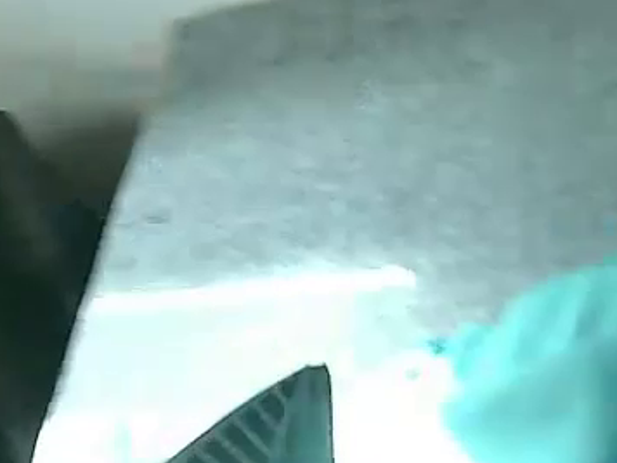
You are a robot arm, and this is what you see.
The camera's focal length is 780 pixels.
Camera-to-pixel column 149, row 304 range?
Answer: 20 inches
Estimate the real-world distance between pixel column 149, row 304 and pixel column 552, row 221.
Answer: 10 inches
Check if pixel column 432, row 156 is closer to camera than pixel column 309, row 423. True or false?
Answer: false
